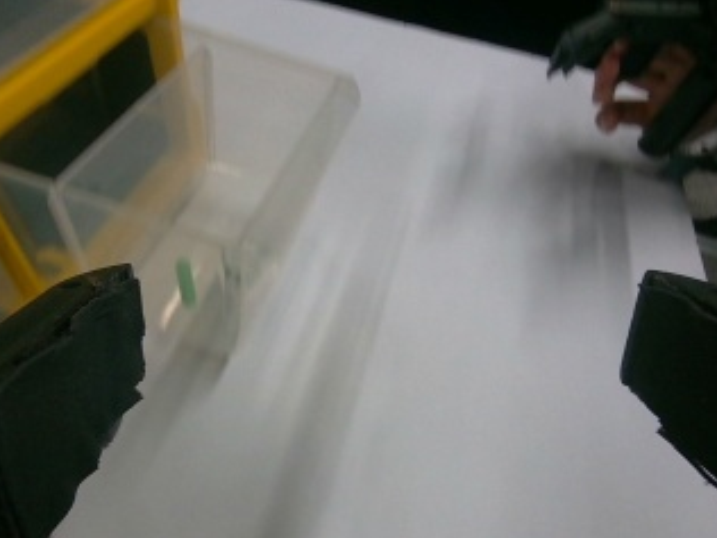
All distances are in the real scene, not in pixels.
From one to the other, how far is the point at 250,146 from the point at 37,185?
0.13 m

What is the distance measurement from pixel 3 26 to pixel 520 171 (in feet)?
1.05

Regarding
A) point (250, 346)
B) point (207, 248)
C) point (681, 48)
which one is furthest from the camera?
point (681, 48)

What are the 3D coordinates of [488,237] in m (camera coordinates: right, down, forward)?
(0.084, -0.021, 0.324)

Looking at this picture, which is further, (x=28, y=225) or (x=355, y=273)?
(x=355, y=273)

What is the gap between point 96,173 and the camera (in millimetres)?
180

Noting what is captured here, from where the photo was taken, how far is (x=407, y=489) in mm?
217

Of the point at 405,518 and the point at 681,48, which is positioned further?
the point at 681,48

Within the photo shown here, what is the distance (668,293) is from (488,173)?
0.970 feet

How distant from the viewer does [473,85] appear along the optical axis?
17.21 inches

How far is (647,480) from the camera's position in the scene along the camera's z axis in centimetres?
23.9

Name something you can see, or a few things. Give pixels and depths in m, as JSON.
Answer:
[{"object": "drawer", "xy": [230, 189], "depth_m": 0.311}]

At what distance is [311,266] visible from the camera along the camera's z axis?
0.29 meters

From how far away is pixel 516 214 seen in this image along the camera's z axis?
34.1 centimetres

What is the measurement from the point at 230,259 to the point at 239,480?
0.10 metres

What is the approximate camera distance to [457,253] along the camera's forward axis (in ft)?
1.02

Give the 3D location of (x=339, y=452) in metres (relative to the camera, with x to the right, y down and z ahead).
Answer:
(-0.009, 0.083, 0.222)

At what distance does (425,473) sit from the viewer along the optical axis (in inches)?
8.79
